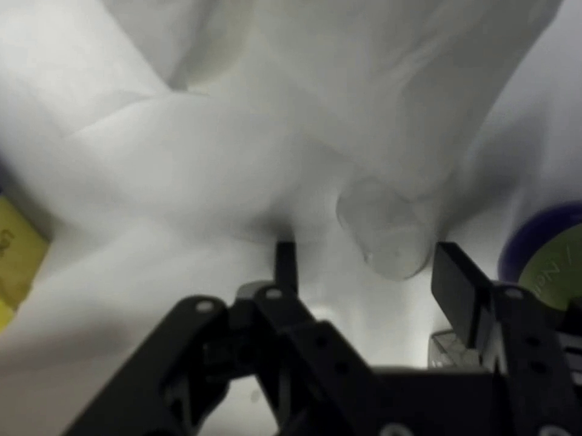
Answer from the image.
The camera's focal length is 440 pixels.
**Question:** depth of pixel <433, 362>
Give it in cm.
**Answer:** approximately 19.7 cm

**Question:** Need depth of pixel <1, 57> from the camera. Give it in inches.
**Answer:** approximately 4.7 in

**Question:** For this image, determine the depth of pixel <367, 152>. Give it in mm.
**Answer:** approximately 123 mm

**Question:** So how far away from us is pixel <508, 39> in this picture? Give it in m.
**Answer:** approximately 0.091 m

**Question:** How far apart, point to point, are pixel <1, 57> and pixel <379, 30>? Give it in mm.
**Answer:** approximately 101 mm

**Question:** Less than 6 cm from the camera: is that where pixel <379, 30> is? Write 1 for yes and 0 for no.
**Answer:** 0

